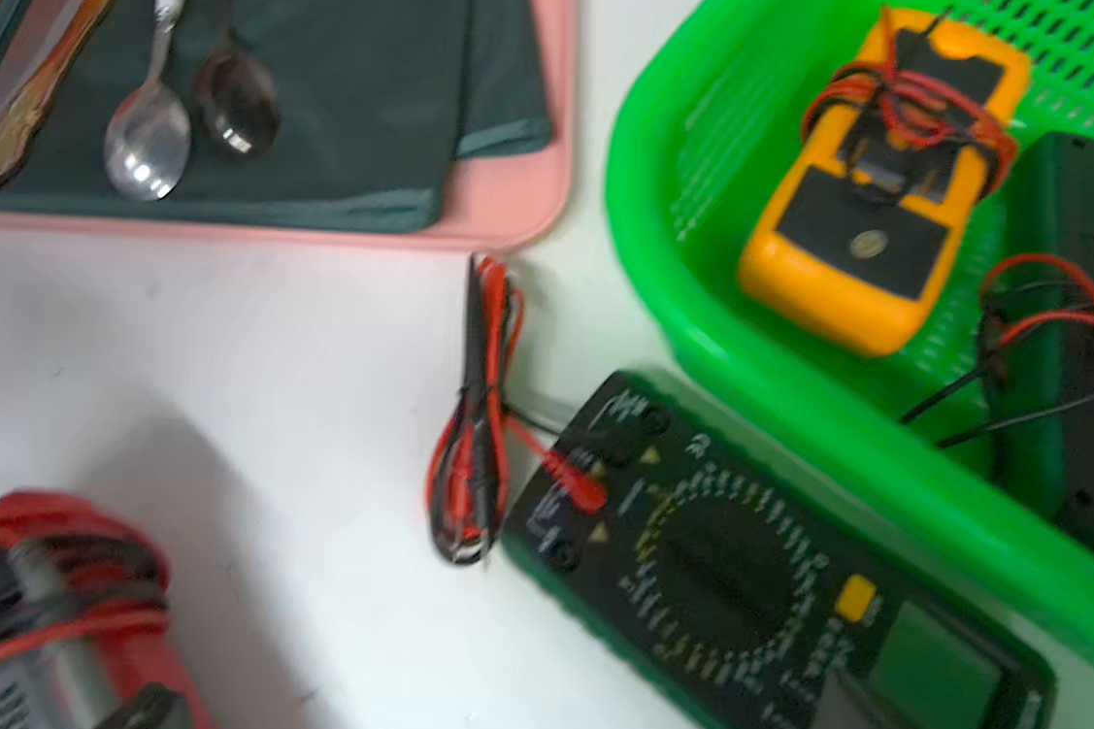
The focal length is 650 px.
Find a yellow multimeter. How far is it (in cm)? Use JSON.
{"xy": [847, 260], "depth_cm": 24.1}
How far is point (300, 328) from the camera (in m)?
0.27
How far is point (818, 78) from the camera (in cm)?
29.6
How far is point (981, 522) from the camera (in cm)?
15.3
